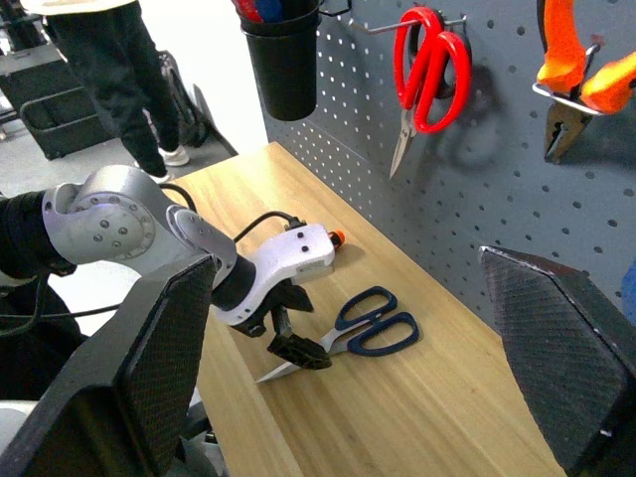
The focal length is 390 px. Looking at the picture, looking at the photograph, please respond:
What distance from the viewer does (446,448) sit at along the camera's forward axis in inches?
12.83

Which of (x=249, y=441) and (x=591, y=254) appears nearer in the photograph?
(x=591, y=254)

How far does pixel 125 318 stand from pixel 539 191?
309mm

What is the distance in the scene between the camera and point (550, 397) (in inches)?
2.99

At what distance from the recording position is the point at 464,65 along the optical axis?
0.899 ft

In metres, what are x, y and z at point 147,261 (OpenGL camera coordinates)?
(-0.123, -0.018, -0.291)

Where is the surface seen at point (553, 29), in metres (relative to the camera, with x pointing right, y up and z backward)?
(0.109, 0.095, -0.177)

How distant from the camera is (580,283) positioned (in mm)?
73

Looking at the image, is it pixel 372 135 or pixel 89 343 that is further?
pixel 372 135

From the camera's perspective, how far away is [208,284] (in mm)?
97

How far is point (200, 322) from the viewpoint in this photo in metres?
0.091

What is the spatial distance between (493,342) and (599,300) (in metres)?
0.360

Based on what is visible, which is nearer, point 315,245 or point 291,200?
point 315,245

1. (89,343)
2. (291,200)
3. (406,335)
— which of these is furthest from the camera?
(291,200)

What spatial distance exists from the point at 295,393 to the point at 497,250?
0.326m

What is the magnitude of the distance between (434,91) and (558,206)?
0.412 ft

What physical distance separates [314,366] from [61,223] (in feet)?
0.835

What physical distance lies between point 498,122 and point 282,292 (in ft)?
0.742

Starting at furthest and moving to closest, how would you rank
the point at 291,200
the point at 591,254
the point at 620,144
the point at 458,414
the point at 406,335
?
the point at 291,200, the point at 406,335, the point at 458,414, the point at 591,254, the point at 620,144

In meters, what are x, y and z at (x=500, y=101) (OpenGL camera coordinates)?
(0.138, 0.100, -0.287)

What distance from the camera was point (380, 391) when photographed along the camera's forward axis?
1.214 ft

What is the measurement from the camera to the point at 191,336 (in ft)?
0.276

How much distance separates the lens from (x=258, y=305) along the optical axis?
34.8 centimetres
